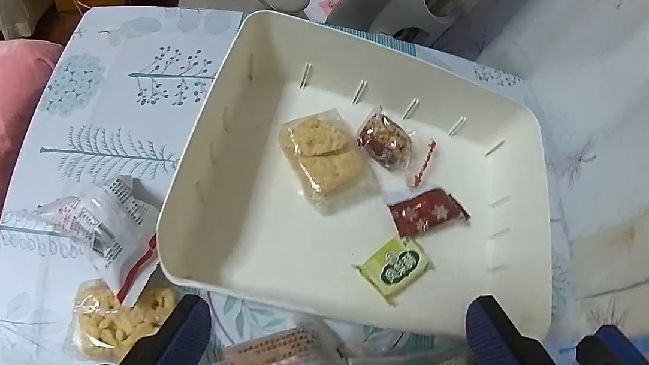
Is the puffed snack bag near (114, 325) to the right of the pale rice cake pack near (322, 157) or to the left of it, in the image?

left

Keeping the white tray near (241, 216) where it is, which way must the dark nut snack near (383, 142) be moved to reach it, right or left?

left

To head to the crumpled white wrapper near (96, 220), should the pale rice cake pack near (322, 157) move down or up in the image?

down

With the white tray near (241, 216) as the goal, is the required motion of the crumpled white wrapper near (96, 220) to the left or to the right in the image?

right

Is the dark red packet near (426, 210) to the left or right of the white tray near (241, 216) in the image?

right

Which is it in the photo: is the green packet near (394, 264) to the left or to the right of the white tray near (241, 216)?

right

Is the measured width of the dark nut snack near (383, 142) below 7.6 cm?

yes

